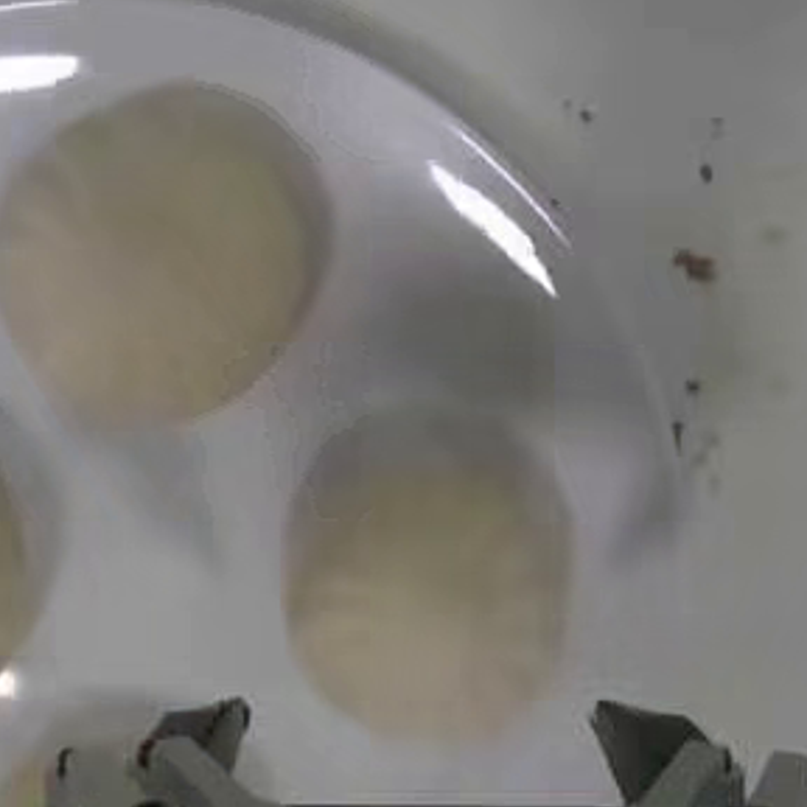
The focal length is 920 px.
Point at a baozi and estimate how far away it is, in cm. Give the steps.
Position in the image: (427, 564)
Endpoints: (418, 739), (437, 415)
Apparent size = sqrt((437 - 418)**2 + (739 - 415)**2) = 325 px
Real size ~ 9.8 cm
Depth = focal length * real size / apparent size = 920 * 9.8 / 325 = 27.7 cm
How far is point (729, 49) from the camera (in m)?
0.281
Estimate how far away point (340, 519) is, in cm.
26.9
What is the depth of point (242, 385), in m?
0.260
